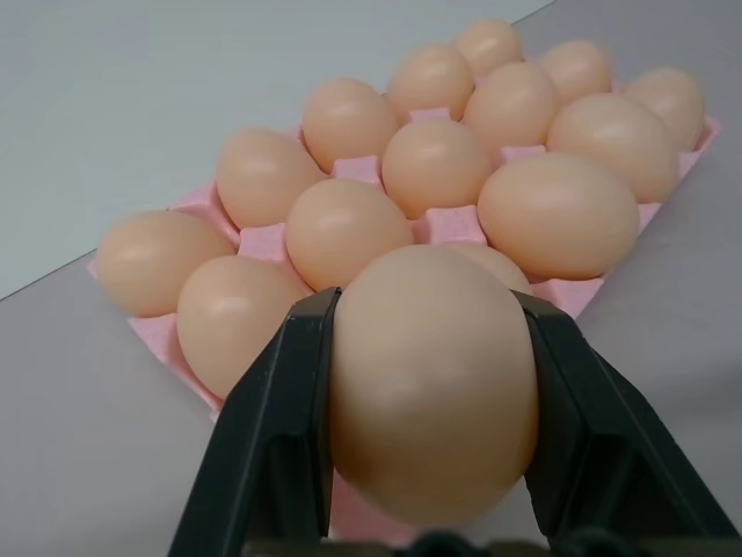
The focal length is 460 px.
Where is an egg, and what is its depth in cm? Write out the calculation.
Pixel: (147, 255)
Endpoints: (111, 299), (196, 217)
Size in pixels = √((196 - 111)² + (299 - 217)²) = 118 px
Real size ≈ 3.7 cm
Depth = focal length · real size / size in pixels = 460 · 3.7 / 118 = 14.4 cm
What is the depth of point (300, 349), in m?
0.07
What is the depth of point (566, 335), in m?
0.07
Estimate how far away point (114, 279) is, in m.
0.14
